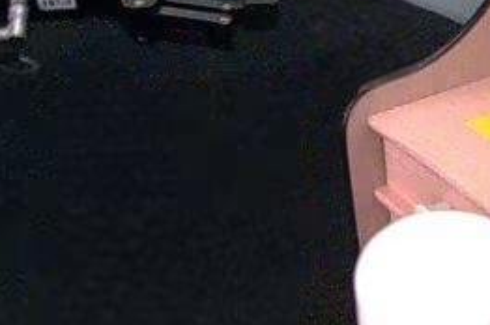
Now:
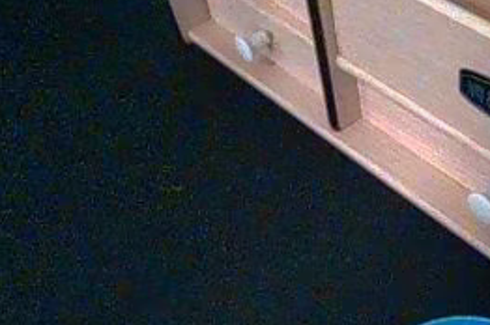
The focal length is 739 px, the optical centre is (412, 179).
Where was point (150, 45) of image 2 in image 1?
[328, 266]
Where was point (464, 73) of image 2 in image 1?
out of view
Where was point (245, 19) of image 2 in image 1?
hidden
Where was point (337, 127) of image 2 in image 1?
out of view
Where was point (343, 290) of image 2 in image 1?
out of view
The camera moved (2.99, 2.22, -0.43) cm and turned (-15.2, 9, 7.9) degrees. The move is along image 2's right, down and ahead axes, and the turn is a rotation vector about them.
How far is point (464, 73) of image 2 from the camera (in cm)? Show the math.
Match in image 1: out of view, so can't triangulate
Depth ≈ 22.9 cm
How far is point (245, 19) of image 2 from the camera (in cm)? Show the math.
Match in image 1: hidden, so can't triangulate
Depth ≈ 32.7 cm
